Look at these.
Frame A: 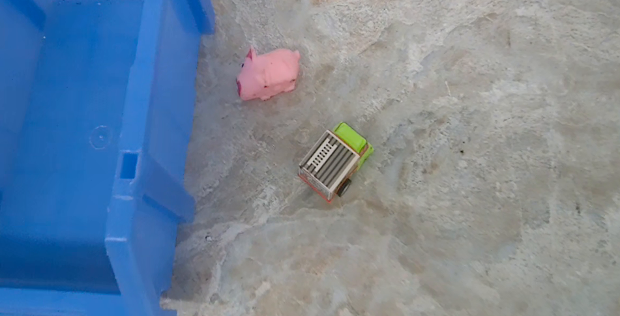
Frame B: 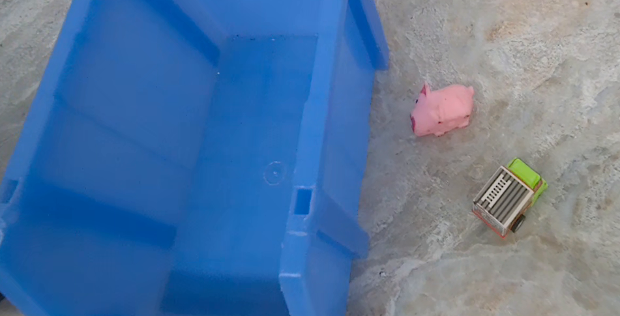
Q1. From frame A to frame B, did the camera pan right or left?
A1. left

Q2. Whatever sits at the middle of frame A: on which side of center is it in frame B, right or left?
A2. right

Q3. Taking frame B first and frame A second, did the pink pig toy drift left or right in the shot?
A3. left

